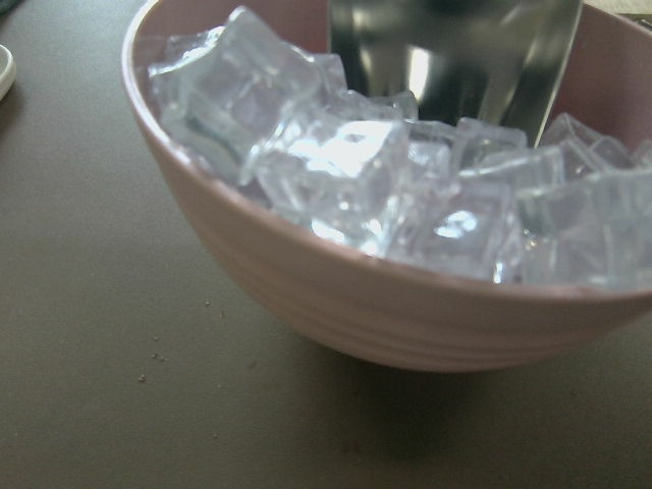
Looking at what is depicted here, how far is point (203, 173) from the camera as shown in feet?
0.361

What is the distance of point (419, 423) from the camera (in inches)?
7.48

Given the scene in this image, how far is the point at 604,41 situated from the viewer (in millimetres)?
195

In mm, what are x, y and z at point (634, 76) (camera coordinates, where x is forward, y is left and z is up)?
(188, -123, 68)

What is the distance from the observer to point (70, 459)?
18.2 cm

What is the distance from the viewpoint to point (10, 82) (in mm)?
305

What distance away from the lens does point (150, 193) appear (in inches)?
10.13

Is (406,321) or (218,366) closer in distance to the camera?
(406,321)

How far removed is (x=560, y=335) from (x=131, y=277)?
18.9cm

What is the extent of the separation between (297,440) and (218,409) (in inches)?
1.37

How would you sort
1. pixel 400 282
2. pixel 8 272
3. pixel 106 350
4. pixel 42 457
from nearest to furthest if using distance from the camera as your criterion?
pixel 400 282, pixel 42 457, pixel 106 350, pixel 8 272

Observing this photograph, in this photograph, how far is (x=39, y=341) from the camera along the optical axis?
0.685ft

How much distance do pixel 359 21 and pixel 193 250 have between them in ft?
0.431

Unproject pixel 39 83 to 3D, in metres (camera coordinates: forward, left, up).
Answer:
(0.310, 0.189, 0.108)

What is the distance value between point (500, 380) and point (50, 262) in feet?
0.712

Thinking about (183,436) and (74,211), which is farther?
(74,211)

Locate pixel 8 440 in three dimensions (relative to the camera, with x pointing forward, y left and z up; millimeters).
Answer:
(185, 125, -76)

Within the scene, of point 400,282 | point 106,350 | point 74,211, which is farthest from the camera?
point 74,211

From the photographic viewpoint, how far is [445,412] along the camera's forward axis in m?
0.192

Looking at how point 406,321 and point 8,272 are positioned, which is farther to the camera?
point 8,272

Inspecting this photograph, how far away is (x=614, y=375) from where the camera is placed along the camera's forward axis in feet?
0.661

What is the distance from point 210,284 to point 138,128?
123mm

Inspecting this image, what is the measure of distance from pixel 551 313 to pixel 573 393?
0.120 metres
